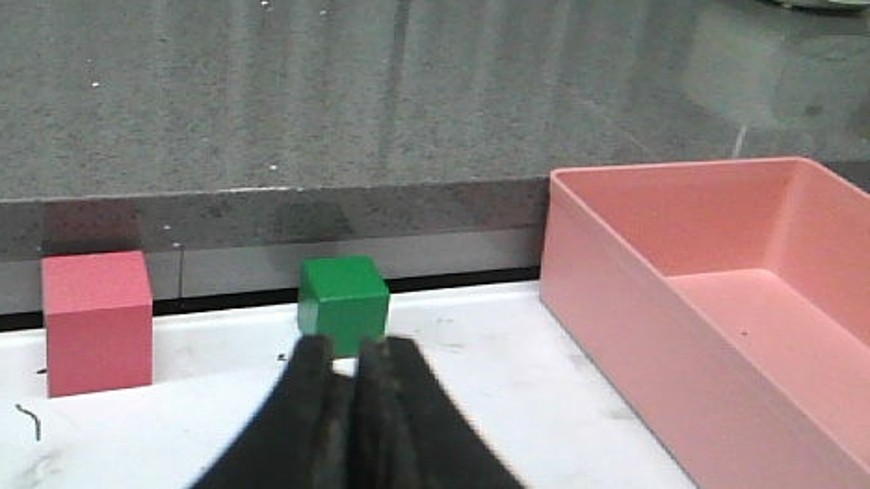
Measured from the camera, the pink cube located at (97, 296) is 53.1 centimetres away.
To fit around the pink cube located at (97, 296), the fingers should spread 5.7 centimetres.
distance from the pink cube located at (97, 296) to the pink bin located at (766, 311) is roughly 49.9 centimetres
